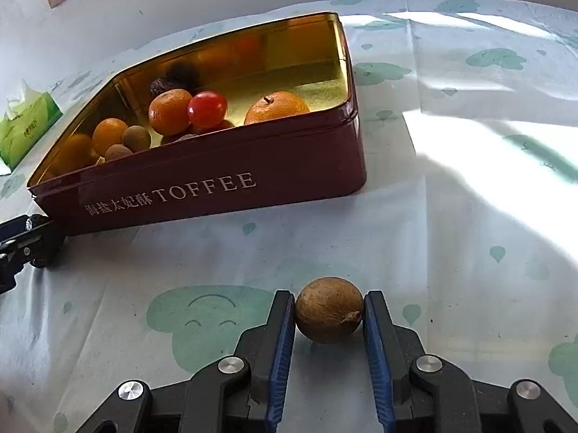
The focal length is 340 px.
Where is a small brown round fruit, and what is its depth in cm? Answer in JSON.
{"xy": [328, 310], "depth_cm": 10.8}
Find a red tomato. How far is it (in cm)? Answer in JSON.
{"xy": [206, 109], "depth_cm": 22.7}
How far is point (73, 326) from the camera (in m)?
0.14
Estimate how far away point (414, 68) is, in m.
0.26
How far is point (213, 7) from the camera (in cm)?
58.4
